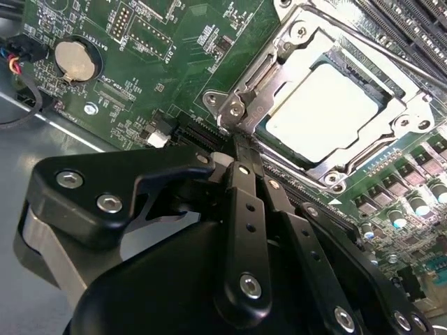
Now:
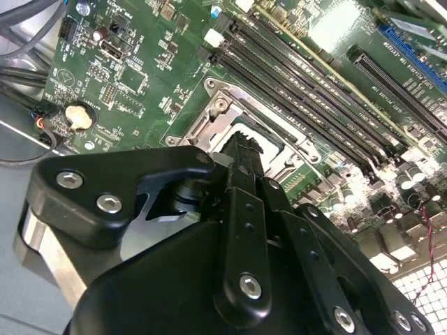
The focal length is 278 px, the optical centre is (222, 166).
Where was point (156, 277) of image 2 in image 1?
on the gripper
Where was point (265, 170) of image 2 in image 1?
[350, 142]
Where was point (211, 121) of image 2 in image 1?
[280, 62]
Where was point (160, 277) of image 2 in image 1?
on the gripper
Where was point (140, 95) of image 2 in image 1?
[170, 23]
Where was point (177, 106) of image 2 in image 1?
[227, 41]
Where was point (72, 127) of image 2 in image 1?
[66, 77]
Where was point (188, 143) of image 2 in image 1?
[238, 103]
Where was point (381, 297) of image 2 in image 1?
on the gripper
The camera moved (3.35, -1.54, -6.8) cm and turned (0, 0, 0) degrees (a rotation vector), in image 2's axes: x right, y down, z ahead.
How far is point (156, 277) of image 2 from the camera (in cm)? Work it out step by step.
In image 1: it moves with the camera, so can't triangulate
Depth by eye ≈ 6.2 cm
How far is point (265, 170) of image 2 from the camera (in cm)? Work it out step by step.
In image 1: (350, 142)
Lens distortion: small
With the camera's turn undone = (350, 142) rotated by (0, 0, 0) degrees = (350, 142)
Disparity in x = 350 - 265 = 85 px
Pixels from centre = 350 - 222 = 128 px
Depth = (focal length × move right - pixels from centre × move ahead) / disparity = (278 × 3.35 - 128 × (-6.8)) / 85 = (931.3 - (-870.4)) / 85 = 1801.7 / 85 = 21.2 cm
